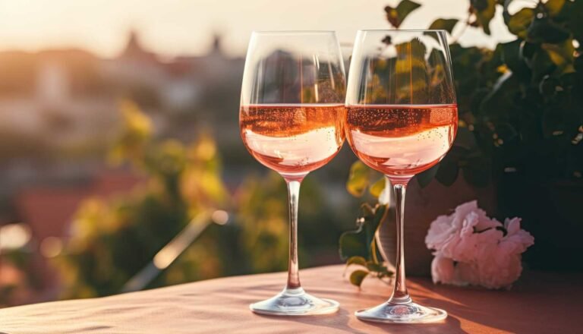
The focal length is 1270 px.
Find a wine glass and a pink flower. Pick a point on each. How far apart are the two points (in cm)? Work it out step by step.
Wine glass: at (400, 128), depth ≈ 93.4 cm
Pink flower: at (477, 248), depth ≈ 106.4 cm
Gap across the image ≈ 12.3 cm
Depth gap = 106.4 - 93.4 = 13.0 cm
Distance = √(gap across the image² + depth gap²) = √(12.3² + 13.0²) = 17.9 cm
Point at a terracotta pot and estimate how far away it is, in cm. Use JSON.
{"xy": [423, 217], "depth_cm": 112.7}
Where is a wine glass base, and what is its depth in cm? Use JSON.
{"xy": [294, 304], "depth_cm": 97.3}
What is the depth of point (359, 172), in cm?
119.6
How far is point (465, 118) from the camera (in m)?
1.170
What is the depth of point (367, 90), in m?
0.942
